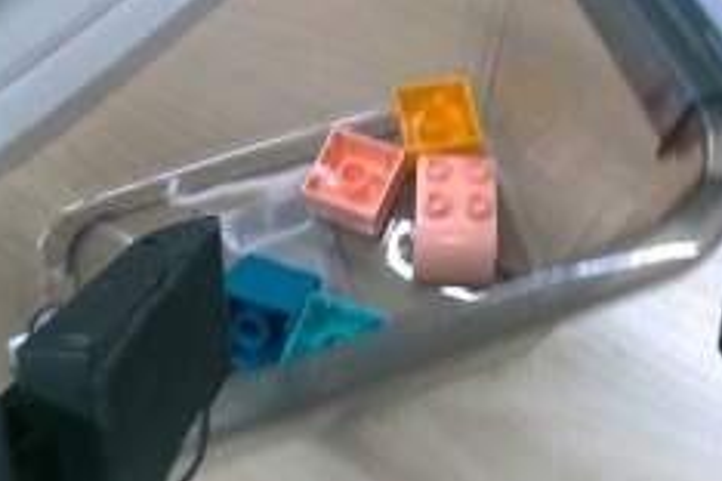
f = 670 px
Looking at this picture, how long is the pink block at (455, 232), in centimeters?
5.1
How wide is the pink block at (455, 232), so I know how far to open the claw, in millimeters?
31
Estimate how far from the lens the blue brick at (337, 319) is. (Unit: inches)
9.7
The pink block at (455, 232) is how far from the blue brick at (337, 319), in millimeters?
55
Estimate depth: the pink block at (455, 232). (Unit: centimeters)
25.9
